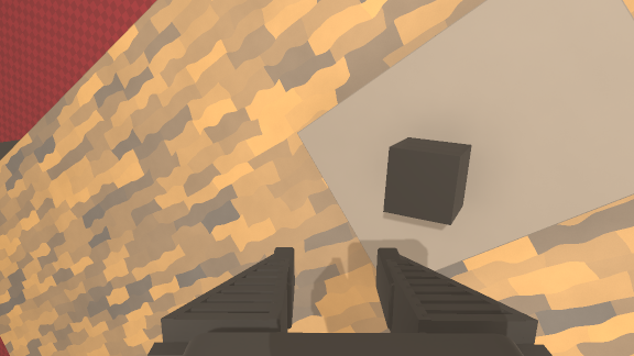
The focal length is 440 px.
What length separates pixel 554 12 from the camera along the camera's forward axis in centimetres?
27.8

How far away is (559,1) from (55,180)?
0.620 meters

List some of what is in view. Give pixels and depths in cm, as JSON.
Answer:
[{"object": "box", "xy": [523, 117], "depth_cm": 29.9}, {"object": "cube", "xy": [426, 179], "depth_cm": 29.1}]

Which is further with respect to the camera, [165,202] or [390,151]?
[165,202]

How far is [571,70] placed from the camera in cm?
28.1

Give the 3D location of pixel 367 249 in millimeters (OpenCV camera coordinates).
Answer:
(42, 61, 375)

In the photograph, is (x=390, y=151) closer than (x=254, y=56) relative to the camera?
Yes

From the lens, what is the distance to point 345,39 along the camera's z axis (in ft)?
1.228

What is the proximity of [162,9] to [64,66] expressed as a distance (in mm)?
1308

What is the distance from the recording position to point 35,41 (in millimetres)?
1568

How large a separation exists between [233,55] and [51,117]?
0.312m

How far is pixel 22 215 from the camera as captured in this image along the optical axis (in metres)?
0.667

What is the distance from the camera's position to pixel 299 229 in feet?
1.439

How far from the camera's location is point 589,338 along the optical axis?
0.339m

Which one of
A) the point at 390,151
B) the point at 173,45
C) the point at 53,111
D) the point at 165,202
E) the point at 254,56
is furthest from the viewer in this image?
the point at 53,111

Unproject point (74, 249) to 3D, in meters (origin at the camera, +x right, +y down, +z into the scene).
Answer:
(-0.346, 0.103, 0.625)

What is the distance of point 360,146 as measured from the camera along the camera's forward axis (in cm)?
35.7

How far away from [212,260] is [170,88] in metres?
0.198
